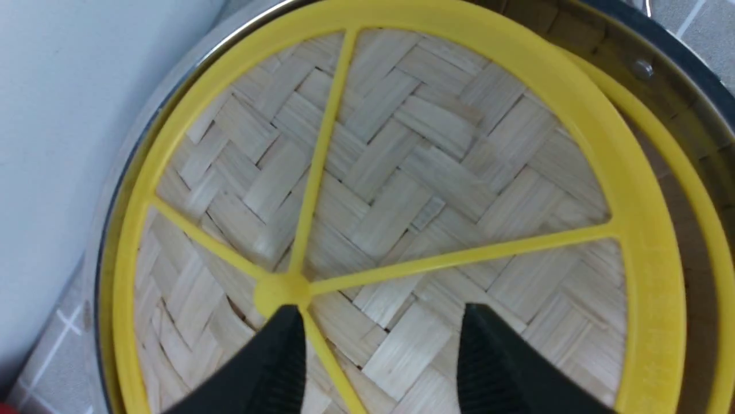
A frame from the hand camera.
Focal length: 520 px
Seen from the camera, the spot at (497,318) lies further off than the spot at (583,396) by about 2.8 centimetres.
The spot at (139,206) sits 21.9 centimetres from the camera.
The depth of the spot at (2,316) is 27.8 centimetres.
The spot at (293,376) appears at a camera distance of 10.4 centimetres.
